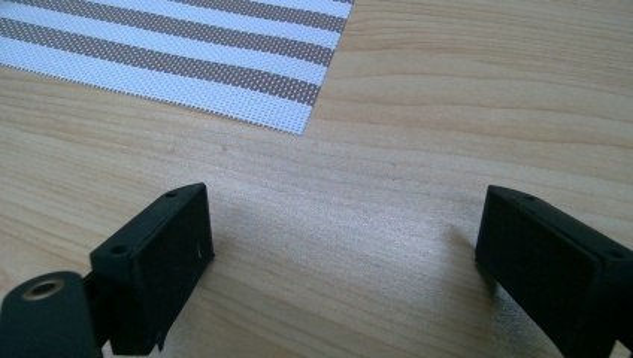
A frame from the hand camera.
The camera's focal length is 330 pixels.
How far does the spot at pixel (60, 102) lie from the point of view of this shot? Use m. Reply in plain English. The camera is separated from the spot at pixel (60, 102) by 0.130 m.
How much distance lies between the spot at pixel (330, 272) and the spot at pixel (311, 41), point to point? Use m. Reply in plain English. The 3D distance between the spot at pixel (330, 272) and the spot at pixel (311, 41) comes to 0.103 m.
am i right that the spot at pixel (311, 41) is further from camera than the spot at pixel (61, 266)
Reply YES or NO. YES
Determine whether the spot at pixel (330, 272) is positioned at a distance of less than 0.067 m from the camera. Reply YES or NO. NO
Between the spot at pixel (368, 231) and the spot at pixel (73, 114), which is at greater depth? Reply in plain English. Depth comparison of the spot at pixel (368, 231) and the spot at pixel (73, 114): the farther is the spot at pixel (73, 114).
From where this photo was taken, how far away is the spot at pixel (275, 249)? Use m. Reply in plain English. The scene depth at the spot at pixel (275, 249) is 0.102 m.
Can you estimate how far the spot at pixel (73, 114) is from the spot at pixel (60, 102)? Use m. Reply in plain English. The distance from the spot at pixel (60, 102) to the spot at pixel (73, 114) is 0.010 m.
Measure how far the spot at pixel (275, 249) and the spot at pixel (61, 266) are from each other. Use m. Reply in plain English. Measured point to point, the spot at pixel (275, 249) and the spot at pixel (61, 266) are 0.066 m apart.
